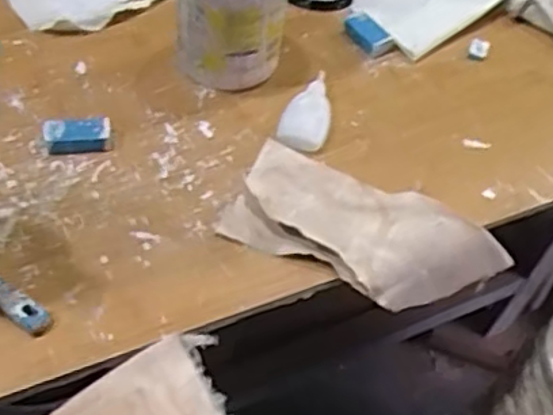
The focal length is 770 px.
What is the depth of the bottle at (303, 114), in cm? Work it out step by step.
Endpoints: (323, 75), (288, 147)
Actual size ≈ 7.1 cm
Size in the image = √((323 − 288)² + (147 − 75)²) = 80 px
Distance from the camera = focal length × actual size / size in the image = 770 × 7.1 / 80 = 68.3 cm
